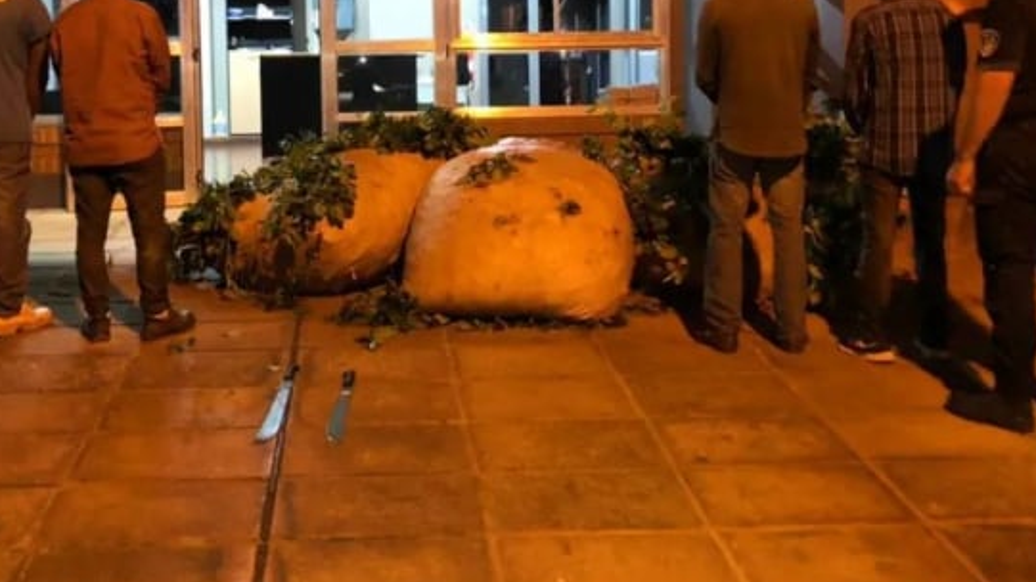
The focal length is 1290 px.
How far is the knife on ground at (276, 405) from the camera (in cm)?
507.8
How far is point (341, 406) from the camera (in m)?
5.096
